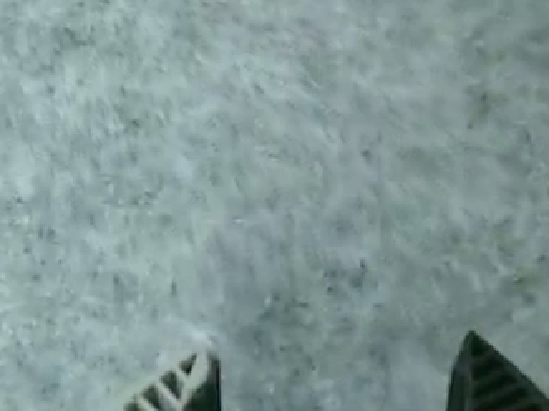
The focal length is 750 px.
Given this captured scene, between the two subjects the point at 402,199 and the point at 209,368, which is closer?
the point at 209,368

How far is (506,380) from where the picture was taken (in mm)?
114

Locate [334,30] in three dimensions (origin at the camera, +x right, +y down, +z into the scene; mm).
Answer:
(14, -39, 173)

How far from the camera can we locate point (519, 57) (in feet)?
0.56

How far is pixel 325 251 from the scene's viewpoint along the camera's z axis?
0.16m

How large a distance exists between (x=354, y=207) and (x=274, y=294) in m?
0.03

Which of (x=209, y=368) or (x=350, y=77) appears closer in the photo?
(x=209, y=368)

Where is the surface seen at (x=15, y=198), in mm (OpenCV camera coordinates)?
(-56, -1, 166)

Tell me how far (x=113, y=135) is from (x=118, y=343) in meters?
0.05

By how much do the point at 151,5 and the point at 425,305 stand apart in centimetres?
9.1

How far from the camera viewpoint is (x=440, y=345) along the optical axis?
157 mm

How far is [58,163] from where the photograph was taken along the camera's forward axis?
16.7 cm

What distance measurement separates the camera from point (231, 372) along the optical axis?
0.16 metres

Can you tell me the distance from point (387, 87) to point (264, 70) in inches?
1.09

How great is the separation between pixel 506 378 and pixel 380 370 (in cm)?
4.4

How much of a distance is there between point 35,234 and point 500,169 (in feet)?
0.34

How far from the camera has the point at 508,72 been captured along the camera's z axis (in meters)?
0.17

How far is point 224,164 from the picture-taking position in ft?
0.55

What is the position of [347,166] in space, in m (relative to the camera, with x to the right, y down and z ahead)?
(0.016, -0.009, 0.166)

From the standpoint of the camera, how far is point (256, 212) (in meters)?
0.16
